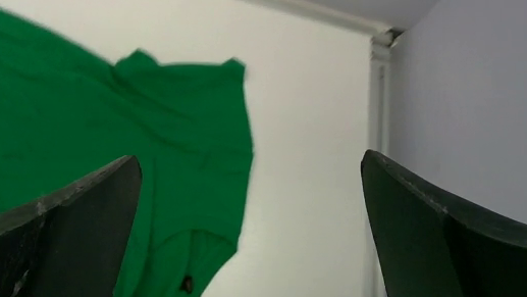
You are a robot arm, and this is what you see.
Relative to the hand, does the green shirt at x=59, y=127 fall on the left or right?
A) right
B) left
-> B)
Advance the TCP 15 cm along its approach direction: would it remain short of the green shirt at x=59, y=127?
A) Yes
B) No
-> A)
